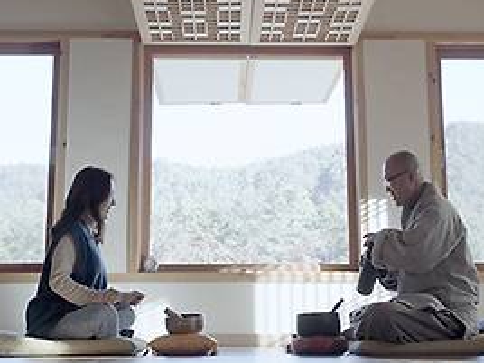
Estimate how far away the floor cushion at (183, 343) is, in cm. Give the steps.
Edge pixels: (148, 346), (217, 343)
True size: about 33.2 cm
Size in the image = sqrt((217 - 148)^2 + (346 - 343)^2) = 69 px
Focal length: about 950 px
Depth = focal length * true size / size in the image = 950 * 33.2 / 69 = 457.1 cm
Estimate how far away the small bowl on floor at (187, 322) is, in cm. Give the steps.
Edge pixels: (165, 324), (204, 324)
True size: about 20.1 cm
Size in the image = 204 - 165 = 39 px
Depth = focal length * true size / size in the image = 950 * 20.1 / 39 = 489.6 cm
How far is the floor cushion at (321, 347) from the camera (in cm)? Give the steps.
Edge pixels: (286, 346), (348, 346)
True size: about 29.1 cm
Size in the image = 348 - 286 = 62 px
Depth = focal length * true size / size in the image = 950 * 29.1 / 62 = 445.9 cm
